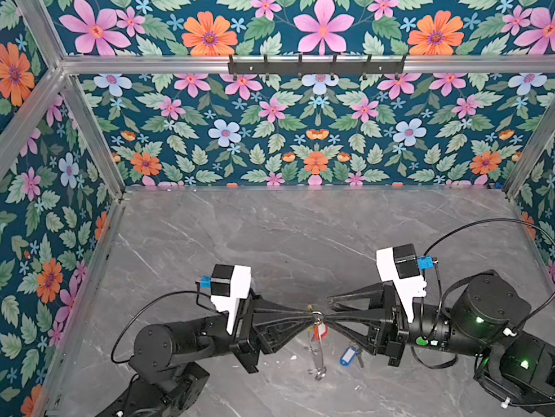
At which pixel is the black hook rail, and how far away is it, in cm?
(334, 68), 94.1 cm
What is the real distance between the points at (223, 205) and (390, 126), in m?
0.515
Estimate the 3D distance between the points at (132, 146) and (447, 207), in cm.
91.3
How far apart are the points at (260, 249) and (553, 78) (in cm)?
83.3
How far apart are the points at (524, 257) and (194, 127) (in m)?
0.944
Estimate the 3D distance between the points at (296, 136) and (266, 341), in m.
0.706
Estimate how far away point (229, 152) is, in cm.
117.2
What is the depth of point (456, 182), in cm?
126.7
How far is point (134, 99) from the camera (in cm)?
103.6
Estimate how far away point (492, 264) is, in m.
1.065
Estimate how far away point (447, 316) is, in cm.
51.1
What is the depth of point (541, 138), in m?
1.095
